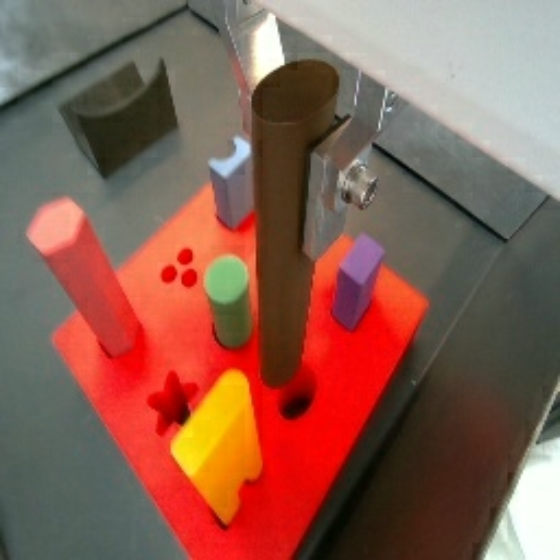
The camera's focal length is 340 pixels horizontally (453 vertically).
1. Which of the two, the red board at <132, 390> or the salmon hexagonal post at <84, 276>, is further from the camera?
The red board.
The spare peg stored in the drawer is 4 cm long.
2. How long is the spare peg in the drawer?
4 cm
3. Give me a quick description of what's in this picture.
A gripper holds a long cylinder above a pegboard with several coloured shaped pegs standing in it, and a dark curved block sits on the grey surface behind.
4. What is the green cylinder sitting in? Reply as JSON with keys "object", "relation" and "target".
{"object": "green cylinder", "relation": "in", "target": "red board"}
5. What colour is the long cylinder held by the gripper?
The held cylinder is brown.
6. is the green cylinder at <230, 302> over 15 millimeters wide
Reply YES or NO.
YES.
